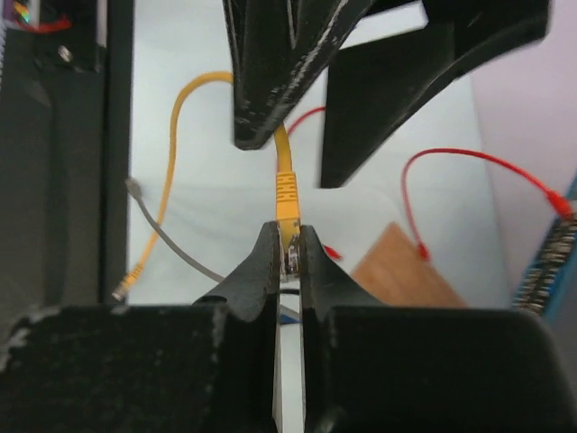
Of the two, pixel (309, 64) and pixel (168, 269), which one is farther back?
Pixel (168, 269)

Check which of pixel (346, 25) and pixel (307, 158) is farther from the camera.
Pixel (307, 158)

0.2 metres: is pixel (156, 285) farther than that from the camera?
Yes

